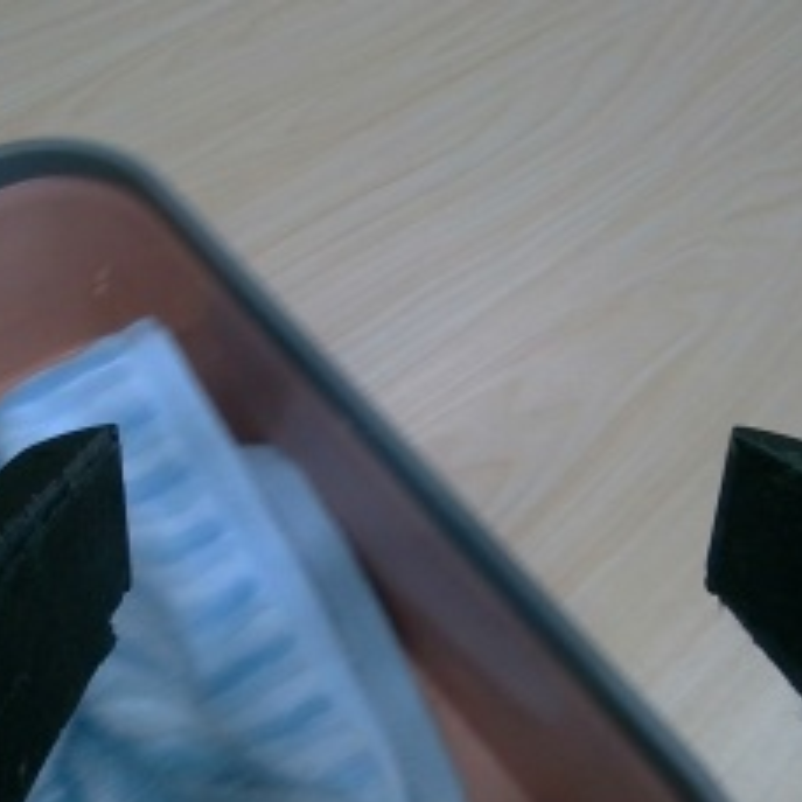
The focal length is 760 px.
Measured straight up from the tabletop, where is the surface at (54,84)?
It's 0.000 m up.
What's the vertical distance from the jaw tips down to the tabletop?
The drop is 0.147 m.
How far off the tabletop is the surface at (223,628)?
Its height is 0.054 m.
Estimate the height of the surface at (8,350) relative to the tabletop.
Its height is 0.024 m.
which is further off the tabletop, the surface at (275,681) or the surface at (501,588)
The surface at (501,588) is higher.
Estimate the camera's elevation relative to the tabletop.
The camera is at 0.249 m.
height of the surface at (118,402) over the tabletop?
It's 0.068 m up.
